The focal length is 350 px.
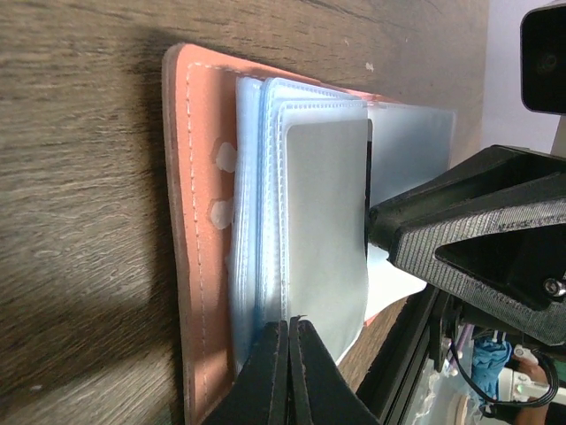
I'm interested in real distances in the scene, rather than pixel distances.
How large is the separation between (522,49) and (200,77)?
14.7cm

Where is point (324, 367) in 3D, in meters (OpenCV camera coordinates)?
(0.007, 0.029, 0.066)

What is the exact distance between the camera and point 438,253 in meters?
0.13

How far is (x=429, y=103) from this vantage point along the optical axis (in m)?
0.25

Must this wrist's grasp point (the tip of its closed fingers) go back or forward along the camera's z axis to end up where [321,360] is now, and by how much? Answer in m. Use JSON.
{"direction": "back", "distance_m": 0.027}

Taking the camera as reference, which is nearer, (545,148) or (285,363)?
(285,363)

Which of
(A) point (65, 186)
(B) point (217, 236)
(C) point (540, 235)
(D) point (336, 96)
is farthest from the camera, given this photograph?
(C) point (540, 235)

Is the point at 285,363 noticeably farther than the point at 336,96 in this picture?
No

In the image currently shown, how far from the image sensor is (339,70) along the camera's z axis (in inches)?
5.19

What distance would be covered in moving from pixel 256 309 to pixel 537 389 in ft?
4.64

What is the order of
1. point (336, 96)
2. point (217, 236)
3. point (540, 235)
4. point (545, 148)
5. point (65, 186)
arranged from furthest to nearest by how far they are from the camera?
1. point (545, 148)
2. point (540, 235)
3. point (336, 96)
4. point (217, 236)
5. point (65, 186)

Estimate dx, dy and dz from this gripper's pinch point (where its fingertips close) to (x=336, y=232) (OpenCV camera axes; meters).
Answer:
(0.016, -0.029, 0.019)

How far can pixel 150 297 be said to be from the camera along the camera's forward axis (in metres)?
0.07

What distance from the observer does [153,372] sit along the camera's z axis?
74 mm

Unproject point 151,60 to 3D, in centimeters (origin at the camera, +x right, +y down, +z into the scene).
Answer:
(-2.6, -3.0, 6.7)

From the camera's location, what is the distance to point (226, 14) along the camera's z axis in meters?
0.08

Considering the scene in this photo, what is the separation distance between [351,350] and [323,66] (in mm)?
128

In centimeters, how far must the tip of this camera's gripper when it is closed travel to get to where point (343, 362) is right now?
7.8

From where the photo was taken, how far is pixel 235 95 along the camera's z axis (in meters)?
0.08

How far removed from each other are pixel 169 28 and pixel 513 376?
1465 millimetres

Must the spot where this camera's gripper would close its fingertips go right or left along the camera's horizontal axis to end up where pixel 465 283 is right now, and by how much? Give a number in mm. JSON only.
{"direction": "right", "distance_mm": 66}

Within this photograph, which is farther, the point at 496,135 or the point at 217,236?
the point at 496,135

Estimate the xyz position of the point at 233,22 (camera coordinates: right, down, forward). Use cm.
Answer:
(-1.3, -4.7, 8.4)

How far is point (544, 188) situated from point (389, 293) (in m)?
0.08

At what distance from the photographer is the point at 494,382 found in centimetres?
75.0

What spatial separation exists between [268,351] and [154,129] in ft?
0.17

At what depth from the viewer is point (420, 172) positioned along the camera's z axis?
0.568ft
